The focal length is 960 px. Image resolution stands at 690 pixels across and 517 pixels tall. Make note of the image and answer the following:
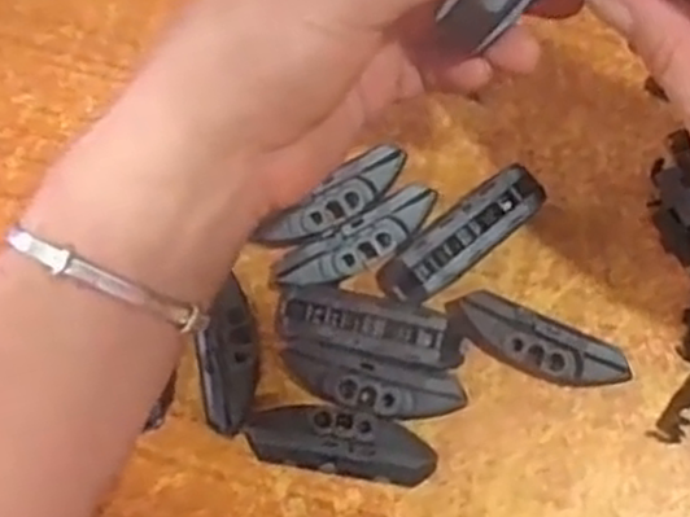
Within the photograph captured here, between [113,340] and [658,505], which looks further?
[658,505]

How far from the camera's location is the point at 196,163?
27.7 cm

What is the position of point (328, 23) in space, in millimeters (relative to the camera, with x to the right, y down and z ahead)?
(-4, -65, 271)

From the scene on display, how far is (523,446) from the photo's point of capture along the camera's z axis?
369mm

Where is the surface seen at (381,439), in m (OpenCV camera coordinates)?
(0.014, 0.068, 0.362)

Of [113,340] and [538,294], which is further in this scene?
[538,294]

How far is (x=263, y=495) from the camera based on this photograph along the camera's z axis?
37.6cm

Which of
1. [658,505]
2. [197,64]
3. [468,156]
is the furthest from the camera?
[468,156]

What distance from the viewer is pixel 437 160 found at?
411mm

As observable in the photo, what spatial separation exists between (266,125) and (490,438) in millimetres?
165

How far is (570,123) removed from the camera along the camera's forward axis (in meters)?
0.407

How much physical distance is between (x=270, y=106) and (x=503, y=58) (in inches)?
3.09

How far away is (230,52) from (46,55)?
0.670 feet

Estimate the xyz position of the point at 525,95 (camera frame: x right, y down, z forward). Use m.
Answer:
(0.079, -0.071, 0.414)

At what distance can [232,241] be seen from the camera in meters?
0.300

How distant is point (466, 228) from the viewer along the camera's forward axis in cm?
38.9

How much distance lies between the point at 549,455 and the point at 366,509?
0.240 ft

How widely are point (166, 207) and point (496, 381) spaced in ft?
0.533

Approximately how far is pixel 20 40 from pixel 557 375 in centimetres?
27.7

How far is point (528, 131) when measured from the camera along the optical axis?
1.338ft

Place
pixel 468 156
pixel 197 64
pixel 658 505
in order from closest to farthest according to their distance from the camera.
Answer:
pixel 197 64 < pixel 658 505 < pixel 468 156

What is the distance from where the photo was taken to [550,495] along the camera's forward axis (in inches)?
14.32

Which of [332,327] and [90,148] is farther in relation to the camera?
[332,327]
